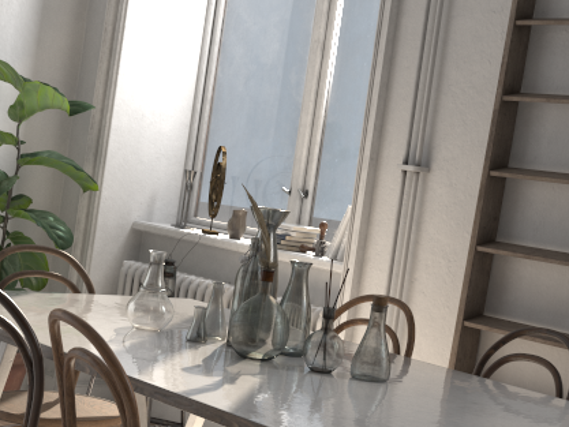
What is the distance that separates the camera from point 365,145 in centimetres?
463

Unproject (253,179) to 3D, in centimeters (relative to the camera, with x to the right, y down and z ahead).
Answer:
(-15, -17, 596)

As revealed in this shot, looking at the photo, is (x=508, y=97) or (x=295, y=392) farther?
(x=508, y=97)

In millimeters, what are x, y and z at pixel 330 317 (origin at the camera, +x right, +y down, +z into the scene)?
(118, 262, 3071)

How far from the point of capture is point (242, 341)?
3.10 meters

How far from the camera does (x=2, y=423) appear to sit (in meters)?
5.58

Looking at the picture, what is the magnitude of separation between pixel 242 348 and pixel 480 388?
2.07 feet

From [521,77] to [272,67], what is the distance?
2.08m

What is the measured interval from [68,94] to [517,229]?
9.83 feet

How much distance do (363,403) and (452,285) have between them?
159 centimetres

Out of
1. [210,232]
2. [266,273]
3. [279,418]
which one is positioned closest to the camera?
[279,418]

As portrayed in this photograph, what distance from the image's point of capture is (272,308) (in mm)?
3119

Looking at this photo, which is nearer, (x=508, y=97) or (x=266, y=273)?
(x=266, y=273)

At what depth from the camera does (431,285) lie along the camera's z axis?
14.1 feet

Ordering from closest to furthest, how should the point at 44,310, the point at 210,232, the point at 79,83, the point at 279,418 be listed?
the point at 279,418, the point at 44,310, the point at 210,232, the point at 79,83

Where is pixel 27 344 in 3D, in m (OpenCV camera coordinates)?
(-0.62, 0.32, 3.03)

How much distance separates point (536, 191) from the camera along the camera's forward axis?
3977 mm

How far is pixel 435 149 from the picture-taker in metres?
4.35

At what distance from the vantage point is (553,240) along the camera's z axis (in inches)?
154

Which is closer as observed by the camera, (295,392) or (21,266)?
(295,392)

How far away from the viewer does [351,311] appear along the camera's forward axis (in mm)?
4576

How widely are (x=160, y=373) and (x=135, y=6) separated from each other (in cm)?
357

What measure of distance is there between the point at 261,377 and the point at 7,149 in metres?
3.54
